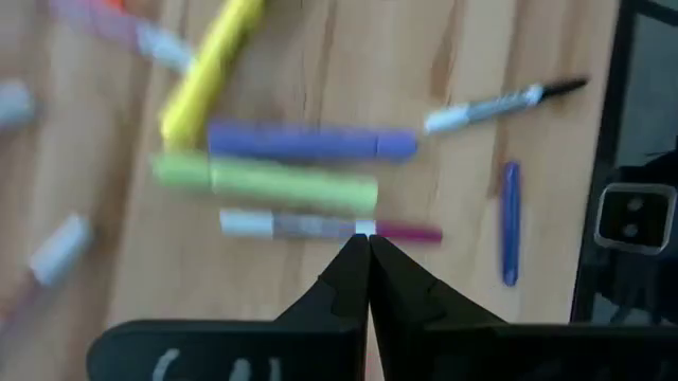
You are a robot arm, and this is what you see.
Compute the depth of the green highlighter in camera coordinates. The green highlighter lies at roughly 18.6 centimetres from the camera.
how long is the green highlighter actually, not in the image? A ruler laid along the green highlighter would read about 12.2 centimetres.
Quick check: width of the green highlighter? The green highlighter has a width of 2.0 centimetres.
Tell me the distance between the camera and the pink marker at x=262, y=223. The pink marker at x=262, y=223 lies at roughly 19.2 centimetres from the camera.
